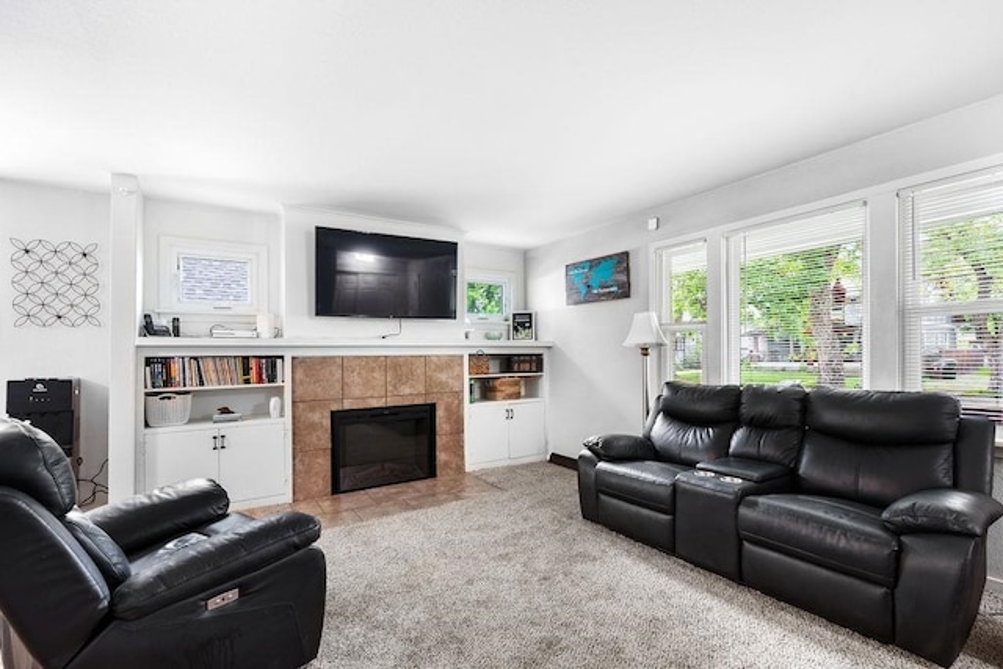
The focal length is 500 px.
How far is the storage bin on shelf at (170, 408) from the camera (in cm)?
385.4
